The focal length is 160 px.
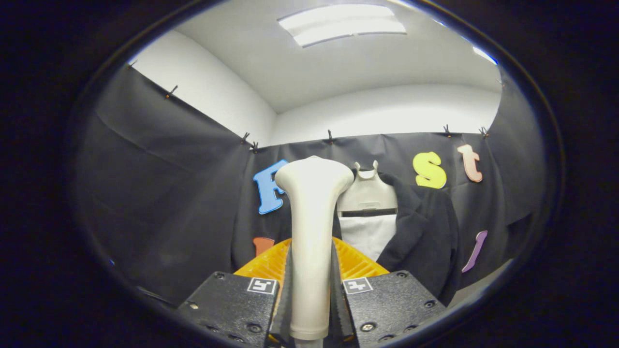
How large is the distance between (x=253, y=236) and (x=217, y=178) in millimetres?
421

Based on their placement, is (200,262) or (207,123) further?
(207,123)

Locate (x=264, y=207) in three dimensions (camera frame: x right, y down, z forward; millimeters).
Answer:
(-273, 197, 813)

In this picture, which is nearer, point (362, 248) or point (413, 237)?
point (413, 237)

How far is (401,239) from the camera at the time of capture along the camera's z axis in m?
0.212

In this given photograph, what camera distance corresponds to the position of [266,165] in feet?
3.269

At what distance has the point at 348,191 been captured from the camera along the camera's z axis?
1.126 feet

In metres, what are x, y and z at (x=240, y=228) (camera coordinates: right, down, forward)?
(-0.410, 0.340, 0.755)

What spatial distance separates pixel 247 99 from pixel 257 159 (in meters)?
0.966

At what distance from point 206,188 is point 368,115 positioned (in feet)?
4.286

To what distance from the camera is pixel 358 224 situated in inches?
11.08

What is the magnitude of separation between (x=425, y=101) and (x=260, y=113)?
1754 mm

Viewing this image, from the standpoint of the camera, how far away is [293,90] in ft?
5.050

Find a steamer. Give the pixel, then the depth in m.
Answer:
(312, 203), 0.129 m

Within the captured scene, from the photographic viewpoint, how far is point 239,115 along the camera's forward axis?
130.1 cm

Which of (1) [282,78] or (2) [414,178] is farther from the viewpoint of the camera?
(1) [282,78]

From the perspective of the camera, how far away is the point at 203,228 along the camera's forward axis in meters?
0.581

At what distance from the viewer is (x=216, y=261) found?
1.838 ft

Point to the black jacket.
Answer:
(420, 232)

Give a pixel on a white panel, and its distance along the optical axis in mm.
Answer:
[368,234], 264 mm

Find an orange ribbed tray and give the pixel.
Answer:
[360,261]

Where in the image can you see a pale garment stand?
(367, 193)
